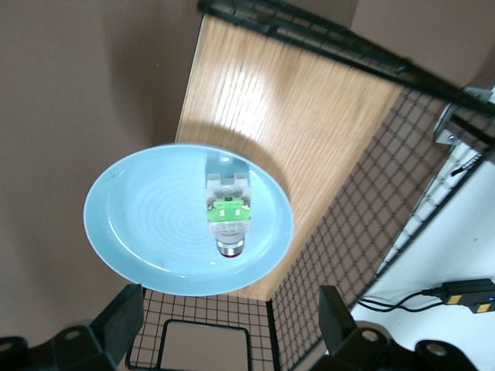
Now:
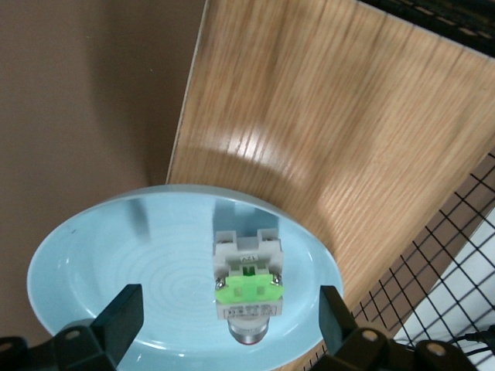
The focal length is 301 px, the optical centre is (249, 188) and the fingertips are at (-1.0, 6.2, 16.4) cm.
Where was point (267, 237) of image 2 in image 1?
[240, 177]
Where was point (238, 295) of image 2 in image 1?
[222, 215]
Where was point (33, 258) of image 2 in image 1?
[88, 195]
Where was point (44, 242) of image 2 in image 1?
[95, 183]
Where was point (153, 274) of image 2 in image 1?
[164, 209]
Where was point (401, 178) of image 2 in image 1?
[327, 140]
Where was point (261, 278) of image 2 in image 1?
[236, 203]
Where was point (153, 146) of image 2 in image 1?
[158, 125]
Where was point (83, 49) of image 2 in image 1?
[105, 49]
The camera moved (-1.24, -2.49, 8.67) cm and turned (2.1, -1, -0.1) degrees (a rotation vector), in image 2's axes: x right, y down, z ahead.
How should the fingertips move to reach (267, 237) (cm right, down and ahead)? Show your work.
In image 1: (240, 177)
Lens distortion: small
Without the rotation = (240, 177) rotated by (-2.1, 1, 0.1) degrees = (245, 188)
Disparity in y = 188 - 237 = -49 px
Pixels from centre = 188 - 188 = 0 px
Depth = (focal length × move down - pixels from centre × move ahead) / disparity = (301 × (-2.49) - 0 × 8.67) / (-49) = (-749.49 - 0) / (-49) = -749.49 / (-49) = 15.3 cm
Right of the camera = (x - centre x) × depth / focal length = (267 - 249) × 15.3 / 301 = 0.9 cm
Down from the camera = (y - centre y) × depth / focal length = (237 - 188) × 15.3 / 301 = 2.5 cm
From the fingertips = (right, down, depth) - fingertips = (0.9, 2.5, 15.3) - (-1.0, 6.2, 16.4) = (1.9, -3.7, -1.1) cm
Between the fingers? no
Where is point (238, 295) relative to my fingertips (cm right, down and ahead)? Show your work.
In image 1: (222, 215)
Lens distortion: small
Without the rotation = (222, 215) rotated by (-2.1, 1, 0.1) degrees = (227, 226)
Disparity in y = 226 - 295 = -69 px
Pixels from centre = 226 - 188 = 38 px
Depth = (focal length × move down - pixels from centre × move ahead) / disparity = (301 × (-2.49) - 38 × 8.67) / (-69) = (-749.49 - 329.46) / (-69) = -1078.95 / (-69) = 15.6 cm
Right of the camera = (x - centre x) × depth / focal length = (238 - 249) × 15.6 / 301 = -0.6 cm
Down from the camera = (y - centre y) × depth / focal length = (295 - 188) × 15.6 / 301 = 5.5 cm
From the fingertips = (right, down, depth) - fingertips = (-0.6, 5.5, 15.6) - (-1.0, 6.2, 16.4) = (0.4, -0.7, -0.8) cm
Between the fingers? yes
